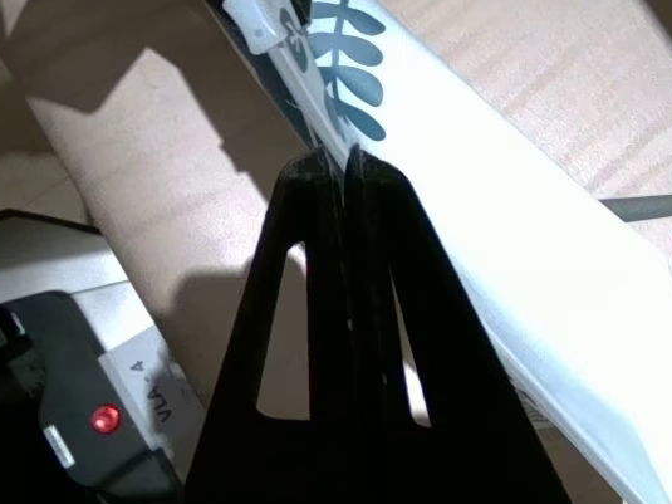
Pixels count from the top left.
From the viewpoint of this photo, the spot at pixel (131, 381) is 80 cm away.
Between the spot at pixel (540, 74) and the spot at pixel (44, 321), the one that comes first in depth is the spot at pixel (540, 74).
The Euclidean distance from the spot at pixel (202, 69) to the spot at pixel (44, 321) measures 59 cm.
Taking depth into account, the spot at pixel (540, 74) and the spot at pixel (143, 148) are 15 cm apart.
